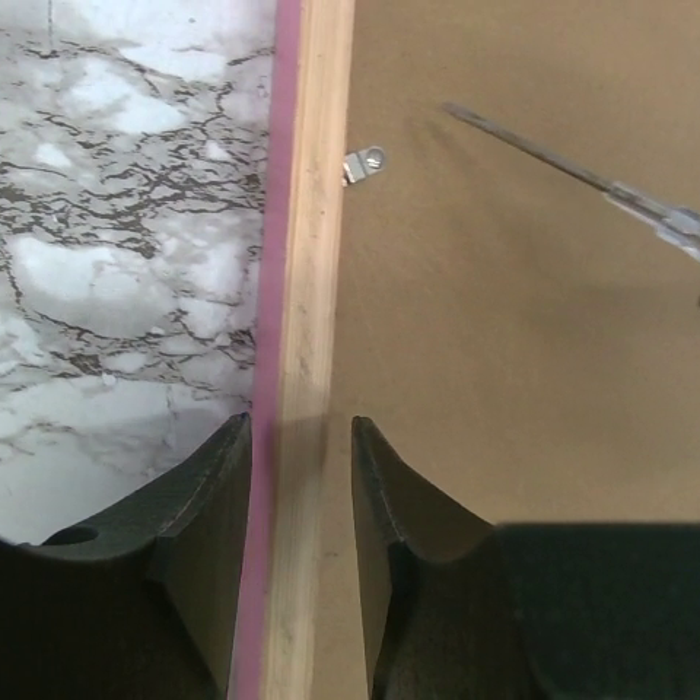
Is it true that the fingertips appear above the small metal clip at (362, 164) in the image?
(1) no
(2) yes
1
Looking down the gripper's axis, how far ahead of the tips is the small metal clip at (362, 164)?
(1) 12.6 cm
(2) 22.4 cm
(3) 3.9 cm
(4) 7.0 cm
4
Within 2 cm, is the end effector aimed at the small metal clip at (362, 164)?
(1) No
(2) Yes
1
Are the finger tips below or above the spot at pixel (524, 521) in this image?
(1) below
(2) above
2
